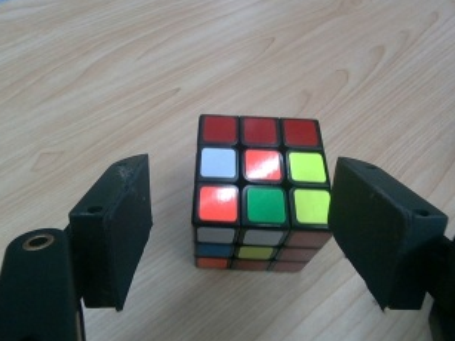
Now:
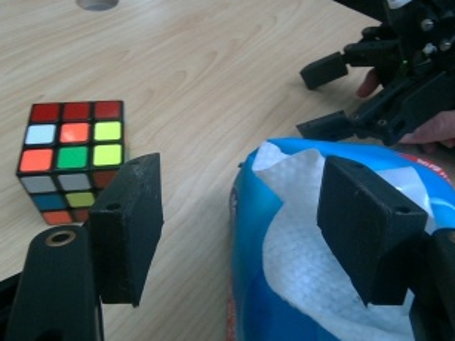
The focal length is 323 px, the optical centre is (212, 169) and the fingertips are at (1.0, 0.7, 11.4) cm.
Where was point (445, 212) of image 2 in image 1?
out of view
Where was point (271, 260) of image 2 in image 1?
out of view
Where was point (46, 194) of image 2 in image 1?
[217, 245]
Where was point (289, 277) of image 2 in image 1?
out of view
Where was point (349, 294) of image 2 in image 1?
out of view
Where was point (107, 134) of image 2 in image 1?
[307, 172]
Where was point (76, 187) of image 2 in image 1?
[259, 242]
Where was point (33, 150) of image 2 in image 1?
[211, 187]
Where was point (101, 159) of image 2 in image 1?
[305, 212]
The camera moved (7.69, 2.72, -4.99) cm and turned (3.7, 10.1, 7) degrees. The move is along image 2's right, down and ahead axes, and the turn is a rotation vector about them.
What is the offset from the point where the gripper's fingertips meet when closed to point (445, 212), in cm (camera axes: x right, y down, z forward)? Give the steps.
Match in image 1: out of view, so can't triangulate
Depth by eye ≈ 14.7 cm
Right of the camera = (x − centre x) × depth / focal length = (445 − 212) × 14.7 / 323 = 10.6 cm
Down from the camera = (y − centre y) × depth / focal length = (212 − 169) × 14.7 / 323 = 2.0 cm
Offset = (right, down, depth) − fingertips = (10.6, 2.0, 14.7) − (1.0, 0.7, 11.4) = (9.6, 1.3, 3.3) cm
Is that point where the fingertips would close? no
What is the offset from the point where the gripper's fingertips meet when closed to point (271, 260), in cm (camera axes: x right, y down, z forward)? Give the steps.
Match in image 1: out of view, so can't triangulate
Depth by eye ≈ 12.0 cm
Right of the camera = (x − centre x) × depth / focal length = (271 − 212) × 12.0 / 323 = 2.2 cm
Down from the camera = (y − centre y) × depth / focal length = (260 − 169) × 12.0 / 323 = 3.4 cm
Offset = (right, down, depth) − fingertips = (2.2, 3.4, 12.0) − (1.0, 0.7, 11.4) = (1.2, 2.7, 0.6) cm
Is that point where the fingertips would close? no
